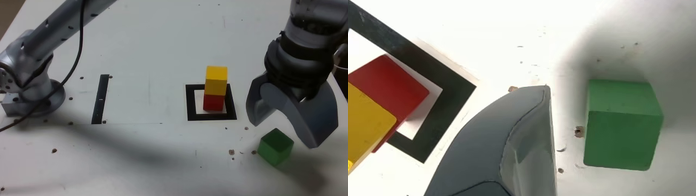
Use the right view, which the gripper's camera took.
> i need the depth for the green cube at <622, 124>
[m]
0.158 meters
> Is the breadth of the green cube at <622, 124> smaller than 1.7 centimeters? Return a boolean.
false
